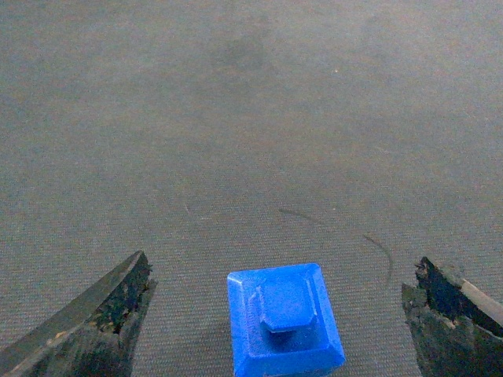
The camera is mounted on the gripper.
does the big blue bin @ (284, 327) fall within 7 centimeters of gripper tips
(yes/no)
Yes

